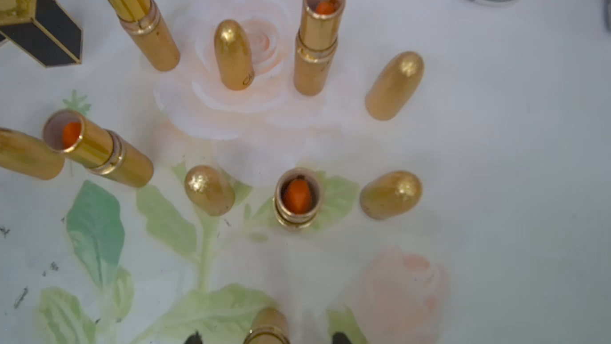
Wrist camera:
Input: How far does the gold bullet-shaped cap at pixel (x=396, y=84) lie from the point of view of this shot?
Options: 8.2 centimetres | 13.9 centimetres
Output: 13.9 centimetres
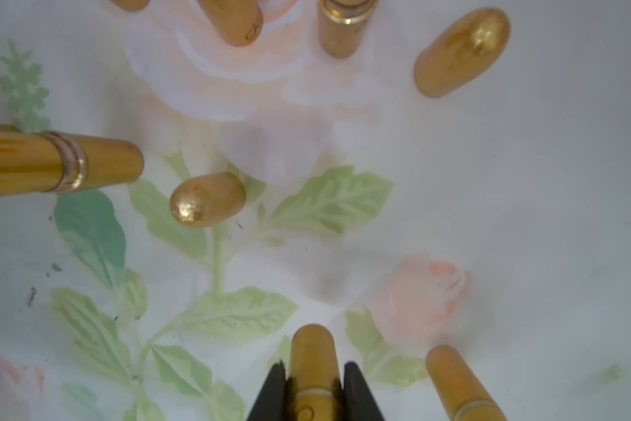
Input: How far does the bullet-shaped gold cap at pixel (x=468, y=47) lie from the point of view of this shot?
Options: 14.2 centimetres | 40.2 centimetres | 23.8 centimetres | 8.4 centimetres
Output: 8.4 centimetres
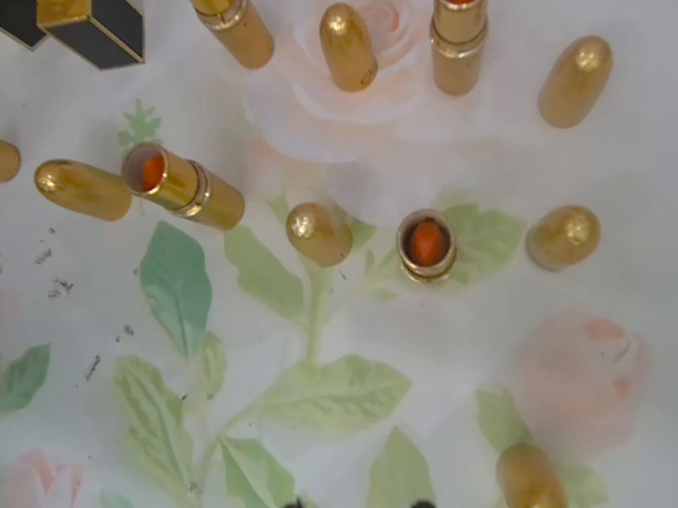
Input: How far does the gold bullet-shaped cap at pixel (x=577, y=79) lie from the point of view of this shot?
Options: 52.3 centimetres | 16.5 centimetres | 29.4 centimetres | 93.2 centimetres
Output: 16.5 centimetres
